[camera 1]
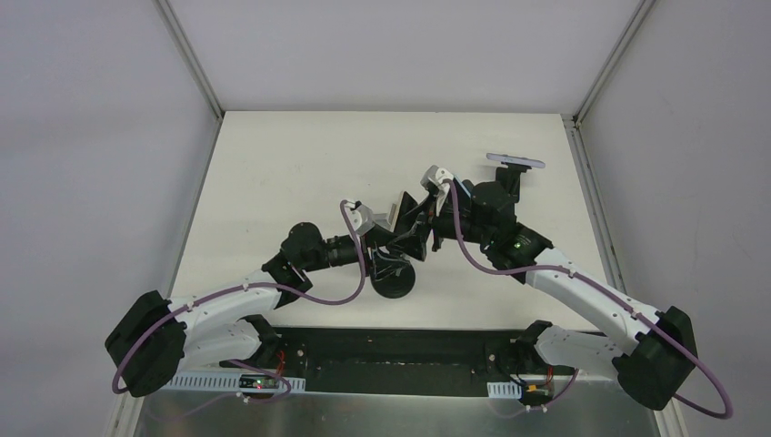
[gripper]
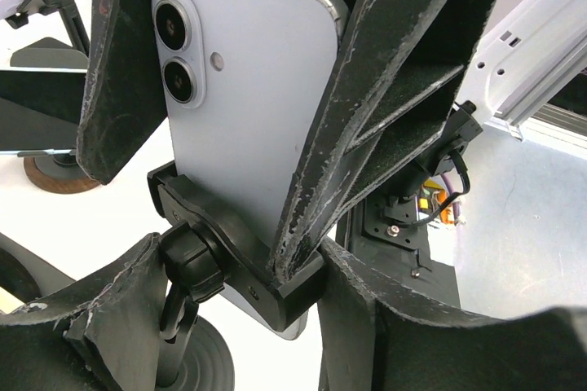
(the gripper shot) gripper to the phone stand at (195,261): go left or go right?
Left

